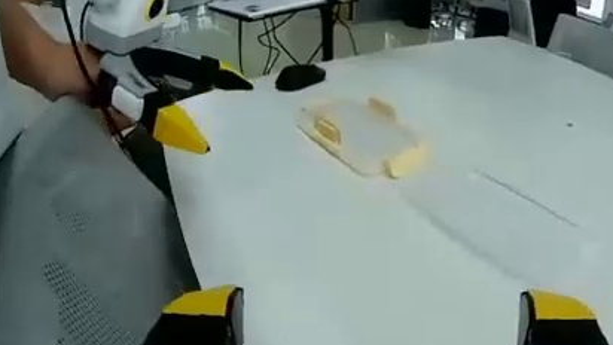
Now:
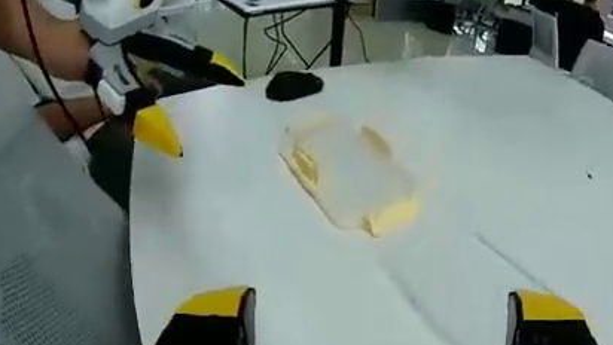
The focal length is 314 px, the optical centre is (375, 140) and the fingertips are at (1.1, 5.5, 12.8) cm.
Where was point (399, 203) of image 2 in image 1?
[410, 152]
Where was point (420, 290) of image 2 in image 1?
[437, 212]
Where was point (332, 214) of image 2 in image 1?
[356, 166]
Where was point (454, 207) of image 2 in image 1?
[457, 153]
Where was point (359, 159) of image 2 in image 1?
[371, 124]
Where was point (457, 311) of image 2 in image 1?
[474, 227]
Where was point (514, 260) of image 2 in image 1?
[516, 189]
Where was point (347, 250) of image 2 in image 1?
[371, 193]
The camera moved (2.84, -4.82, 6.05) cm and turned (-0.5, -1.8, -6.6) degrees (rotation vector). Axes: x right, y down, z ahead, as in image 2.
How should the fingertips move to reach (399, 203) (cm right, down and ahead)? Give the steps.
In image 1: (410, 152)
Lens distortion: small
Corrected for the turn = (410, 152) rotated by (0.5, 1.8, 6.6) degrees = (419, 154)
Disparity in y = 154 - 203 = -49 px
Pixels from centre = 154 - 140 = 14 px
Depth = (focal length * move down - pixels from centre * move ahead) / disparity = (314 * (-4.82) - 14 * 6.05) / (-49) = (-1513.48 - 84.7) / (-49) = -1598.18 / (-49) = 32.6 cm
Right of the camera ~ 2.5 cm
Down from the camera ~ 6.7 cm
Offset = (right, down, depth) - fingertips = (2.5, 6.7, 32.6) - (1.1, 5.5, 12.8) = (1.4, 1.2, 19.8) cm
Between the fingers? no
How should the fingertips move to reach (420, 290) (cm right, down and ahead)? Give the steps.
In image 1: (437, 212)
Lens distortion: too large to triangulate
Estimated depth ~ 24.2 cm
Right of the camera ~ 3.8 cm
Down from the camera ~ 12.7 cm
Offset = (right, down, depth) - fingertips = (3.8, 12.7, 24.2) - (1.1, 5.5, 12.8) = (2.7, 7.2, 11.4) cm
Between the fingers? no
